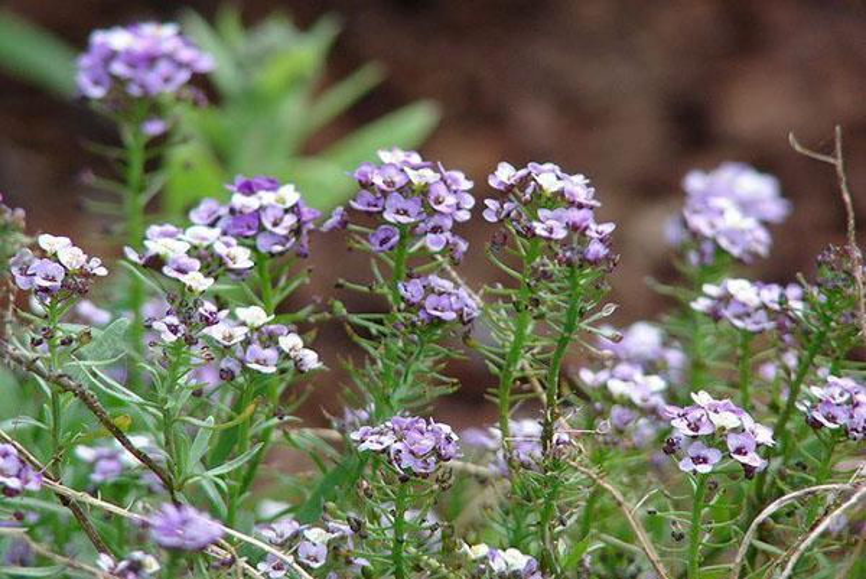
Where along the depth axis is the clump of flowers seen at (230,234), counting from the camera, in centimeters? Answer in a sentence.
The distance between the lens and the clump of flowers seen at (230,234) is 36 centimeters.

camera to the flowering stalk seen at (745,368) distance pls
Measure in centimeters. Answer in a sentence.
The flowering stalk seen at (745,368) lies at roughly 39 centimeters from the camera.

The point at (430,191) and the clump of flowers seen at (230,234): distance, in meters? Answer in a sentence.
The real-world distance between the point at (430,191) and the clump of flowers seen at (230,234) is approximately 0.04 meters.

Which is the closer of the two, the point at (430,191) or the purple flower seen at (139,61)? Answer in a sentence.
Of the point at (430,191) and the purple flower seen at (139,61), nearest the camera position is the point at (430,191).

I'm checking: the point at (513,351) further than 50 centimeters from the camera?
no

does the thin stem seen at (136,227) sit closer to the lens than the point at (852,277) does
no

